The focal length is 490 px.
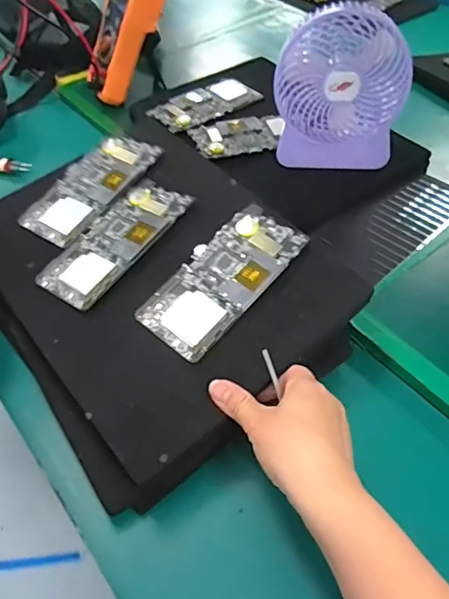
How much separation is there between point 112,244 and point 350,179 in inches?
11.95

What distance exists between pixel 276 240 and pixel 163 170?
15.8 cm

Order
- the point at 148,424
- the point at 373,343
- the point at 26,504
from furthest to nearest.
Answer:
the point at 26,504, the point at 373,343, the point at 148,424

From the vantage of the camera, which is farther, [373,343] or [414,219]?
[414,219]

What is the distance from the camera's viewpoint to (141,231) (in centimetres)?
47.3

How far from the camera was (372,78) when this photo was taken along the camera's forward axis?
0.521 metres

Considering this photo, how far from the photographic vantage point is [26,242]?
1.619 ft

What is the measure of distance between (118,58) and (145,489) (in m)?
0.591

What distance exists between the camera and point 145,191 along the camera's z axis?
1.667 ft

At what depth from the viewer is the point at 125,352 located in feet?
1.355

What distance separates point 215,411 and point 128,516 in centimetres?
11.1

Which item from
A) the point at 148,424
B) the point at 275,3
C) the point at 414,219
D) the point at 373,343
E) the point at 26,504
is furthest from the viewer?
the point at 26,504

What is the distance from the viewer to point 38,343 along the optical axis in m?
0.424

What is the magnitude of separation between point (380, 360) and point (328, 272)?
10.0 cm

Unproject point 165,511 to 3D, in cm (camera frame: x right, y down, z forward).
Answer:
(-4.7, 17.1, 39.0)

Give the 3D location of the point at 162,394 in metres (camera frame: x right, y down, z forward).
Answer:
(-0.049, 0.076, 0.390)

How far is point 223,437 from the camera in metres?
0.397

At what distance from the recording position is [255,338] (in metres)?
0.406

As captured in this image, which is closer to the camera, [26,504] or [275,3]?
[275,3]

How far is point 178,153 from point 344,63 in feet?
0.646

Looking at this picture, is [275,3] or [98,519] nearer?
[98,519]

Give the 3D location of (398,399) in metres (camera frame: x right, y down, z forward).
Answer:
(0.163, 0.094, 0.449)

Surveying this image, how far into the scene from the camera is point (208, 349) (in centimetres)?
40.4
